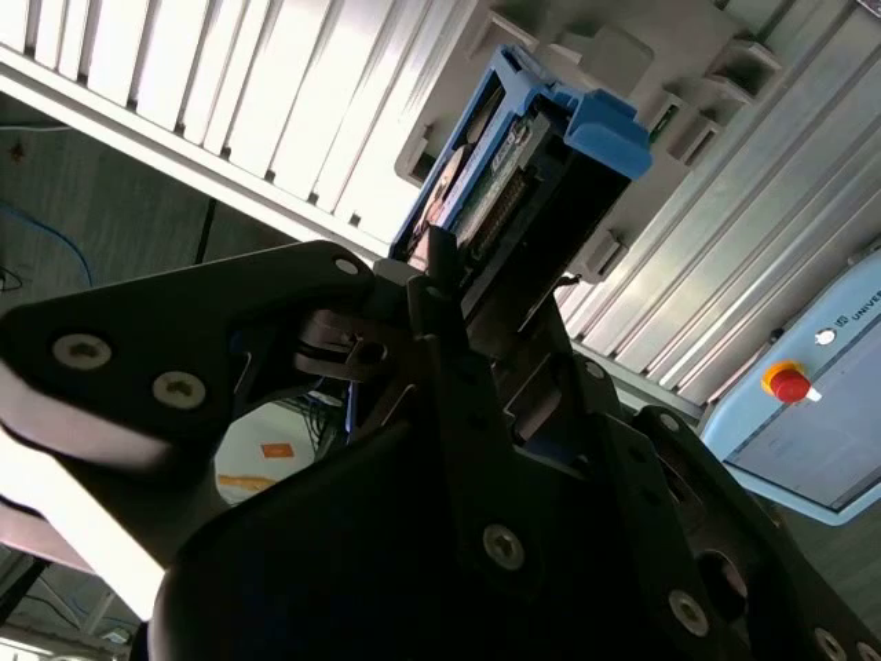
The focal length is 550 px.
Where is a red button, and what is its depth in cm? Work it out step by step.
Position in the image: (790, 386)
Endpoints: (777, 373), (802, 398)
Apparent span = sqrt((802 - 777)^2 + (398 - 373)^2) = 35 px
Physical span: about 3.0 cm
Distance = focal length * physical span / apparent span = 550 * 3.0 / 35 = 47.1 cm
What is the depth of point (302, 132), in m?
0.437
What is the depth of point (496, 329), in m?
0.135
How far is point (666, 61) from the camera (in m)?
0.390
